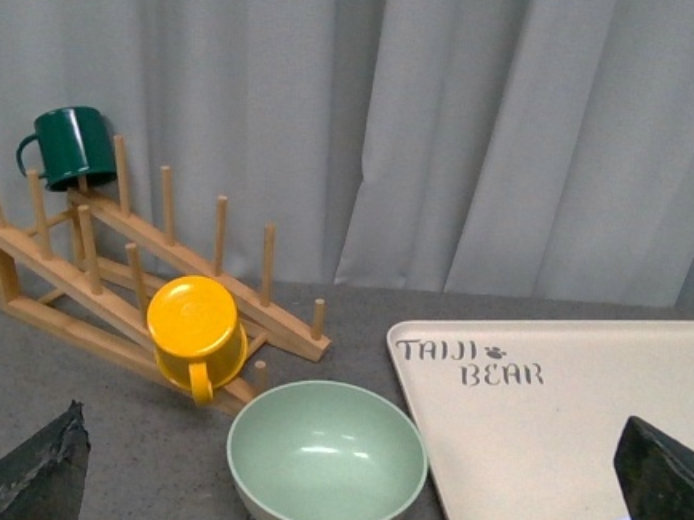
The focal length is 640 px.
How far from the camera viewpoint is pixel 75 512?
89 millimetres

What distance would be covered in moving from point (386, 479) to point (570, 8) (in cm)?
43.1

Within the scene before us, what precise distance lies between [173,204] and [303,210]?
0.138 metres

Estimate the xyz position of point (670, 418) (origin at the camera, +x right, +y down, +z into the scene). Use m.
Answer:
(0.286, 0.141, 0.580)

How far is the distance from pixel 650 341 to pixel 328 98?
42.2cm

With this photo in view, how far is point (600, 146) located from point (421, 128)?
182 millimetres

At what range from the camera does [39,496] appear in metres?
0.076

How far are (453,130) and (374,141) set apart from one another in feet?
0.277

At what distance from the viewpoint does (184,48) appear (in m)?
0.607

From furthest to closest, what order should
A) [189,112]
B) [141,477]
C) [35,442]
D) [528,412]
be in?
[189,112] > [528,412] > [141,477] > [35,442]

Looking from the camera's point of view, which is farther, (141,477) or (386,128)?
(386,128)

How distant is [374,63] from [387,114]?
0.166 feet

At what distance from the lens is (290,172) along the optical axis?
0.656 metres

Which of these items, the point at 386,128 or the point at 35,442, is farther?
the point at 386,128

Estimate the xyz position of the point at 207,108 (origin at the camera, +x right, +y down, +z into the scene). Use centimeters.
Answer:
(-13.8, -14.8, 62.9)

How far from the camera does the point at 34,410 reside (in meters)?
0.496

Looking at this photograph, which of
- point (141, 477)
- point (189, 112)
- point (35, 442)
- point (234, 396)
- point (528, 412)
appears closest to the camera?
point (35, 442)

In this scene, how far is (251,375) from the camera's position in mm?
566

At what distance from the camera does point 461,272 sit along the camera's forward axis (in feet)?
2.397

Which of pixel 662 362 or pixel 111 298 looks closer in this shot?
pixel 111 298

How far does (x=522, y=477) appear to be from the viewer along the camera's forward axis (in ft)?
1.617

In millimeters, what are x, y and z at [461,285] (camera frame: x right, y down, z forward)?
(128, 30, 740)

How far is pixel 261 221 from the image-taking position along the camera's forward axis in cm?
68.2
